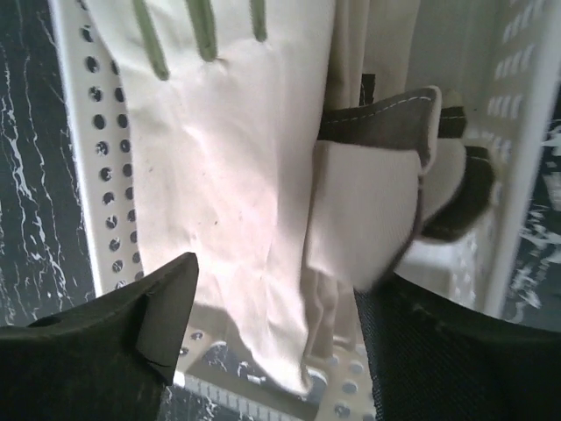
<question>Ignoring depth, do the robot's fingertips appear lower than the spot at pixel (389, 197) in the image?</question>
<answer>Yes</answer>
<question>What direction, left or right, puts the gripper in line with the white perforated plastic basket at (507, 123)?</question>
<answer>Right</answer>
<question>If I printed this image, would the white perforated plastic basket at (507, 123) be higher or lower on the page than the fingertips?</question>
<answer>Higher</answer>
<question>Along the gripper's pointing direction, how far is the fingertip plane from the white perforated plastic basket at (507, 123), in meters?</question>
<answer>0.021 m</answer>
